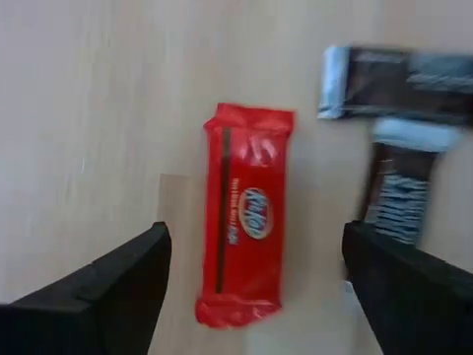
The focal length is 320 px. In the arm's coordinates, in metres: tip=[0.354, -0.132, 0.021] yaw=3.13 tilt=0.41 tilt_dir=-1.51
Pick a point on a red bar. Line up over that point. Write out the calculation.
Red bar: at (244, 227)
Spot straight below the gripper: (256, 230)
Error right in the image ≈ -0.005 m
Error up in the image ≈ 0.001 m
Image right, in the arm's axes = (cos(yaw), sin(yaw)) = (cos(3.13), sin(3.13)) = (-1.000, 0.012)
Image up, in the arm's axes = (-sin(yaw), cos(yaw)) = (-0.012, -1.000)
Move = error right × image right + error up × image up = -0.005 × (-1.000, 0.012) + 0.001 × (-0.012, -1.000) = (0.005, -0.001) m
Goal = tip + move = (0.354, -0.132) + (0.005, -0.001) = (0.359, -0.133) m
Distance to move = √(0.005² + (-0.001)²) = 0.005 m
Lined up before the move (within 0.02 m)? 0.005 < 0.02, so yes
